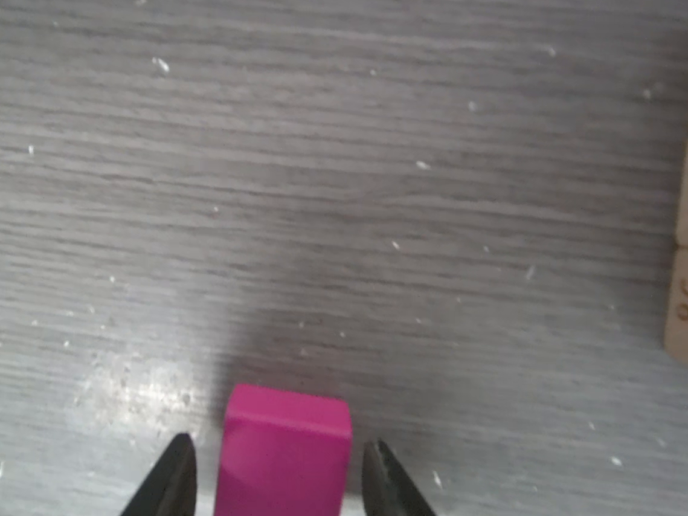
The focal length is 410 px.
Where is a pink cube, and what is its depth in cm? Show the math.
Location: (287, 444)
Edge pixels: (220, 457), (345, 478)
Apparent size = sqrt((345 - 220)^2 + (478 - 457)^2) = 127 px
Actual size: about 2.8 cm
Depth = focal length * actual size / apparent size = 410 * 2.8 / 127 = 9.0 cm
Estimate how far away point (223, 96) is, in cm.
10.0
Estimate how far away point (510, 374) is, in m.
0.101
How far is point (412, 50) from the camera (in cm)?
9.5
